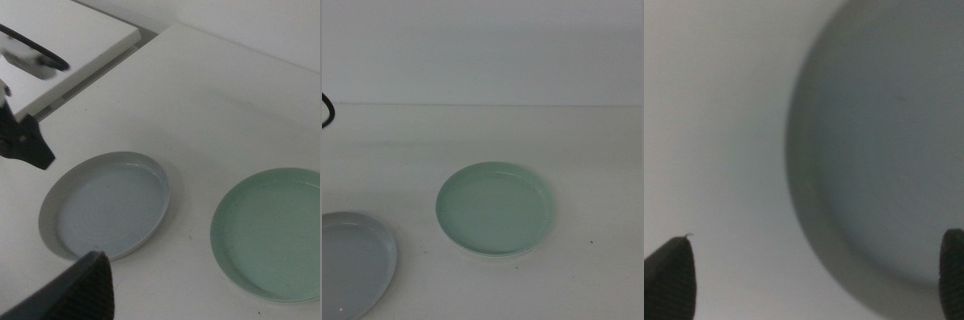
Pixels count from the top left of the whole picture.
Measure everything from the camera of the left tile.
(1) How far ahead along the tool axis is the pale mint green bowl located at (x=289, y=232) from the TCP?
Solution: 36.8 cm
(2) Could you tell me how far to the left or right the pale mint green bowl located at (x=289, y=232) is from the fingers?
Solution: 7.7 cm to the right
